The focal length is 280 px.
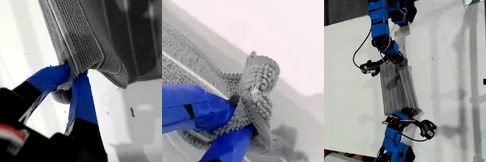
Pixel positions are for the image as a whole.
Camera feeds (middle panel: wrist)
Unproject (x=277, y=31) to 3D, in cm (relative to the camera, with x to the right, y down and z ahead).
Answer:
(2.5, -3.5, 20.3)

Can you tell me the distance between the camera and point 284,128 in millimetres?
216

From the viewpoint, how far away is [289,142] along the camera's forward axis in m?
0.21

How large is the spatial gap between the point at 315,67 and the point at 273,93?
0.128ft

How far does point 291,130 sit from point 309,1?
3.68 inches

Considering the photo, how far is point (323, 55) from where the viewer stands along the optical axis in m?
0.19

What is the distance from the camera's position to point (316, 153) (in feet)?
0.68

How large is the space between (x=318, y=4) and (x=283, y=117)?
3.37 inches

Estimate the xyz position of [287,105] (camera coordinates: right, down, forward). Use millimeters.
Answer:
(33, 18, 210)

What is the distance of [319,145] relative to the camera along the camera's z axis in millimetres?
203

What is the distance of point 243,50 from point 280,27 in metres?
0.04

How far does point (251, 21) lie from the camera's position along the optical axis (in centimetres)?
21.2

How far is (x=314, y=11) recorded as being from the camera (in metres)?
0.19

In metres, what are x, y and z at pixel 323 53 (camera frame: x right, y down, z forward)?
(0.054, -0.018, 0.188)

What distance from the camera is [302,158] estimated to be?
21.3 centimetres

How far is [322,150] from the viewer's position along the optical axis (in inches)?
7.97
